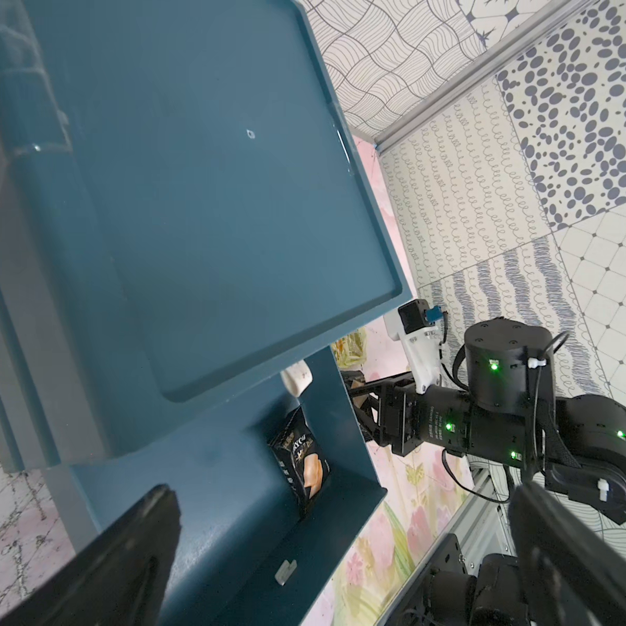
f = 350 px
Measured along the approach axis, the fingertips are short of the black foil cookie packet at pixel 302,461 by 185 mm.
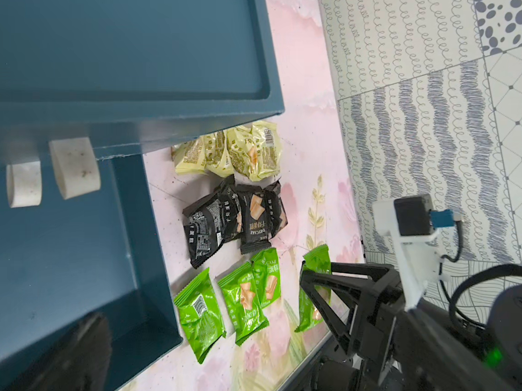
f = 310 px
Measured along the approach axis, the fingertips are short of the black packet at pixel 212,227 by 215 mm.
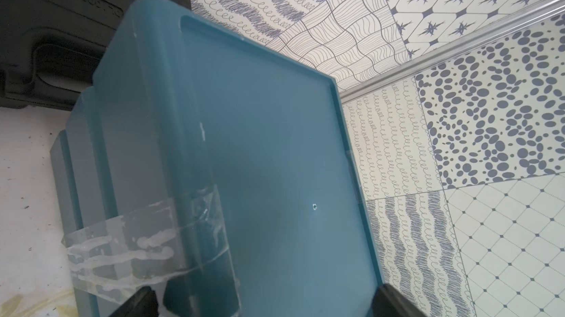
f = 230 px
Measured along the approach axis, the fingertips are short of the black case at pixel 31,25 by 153 mm.
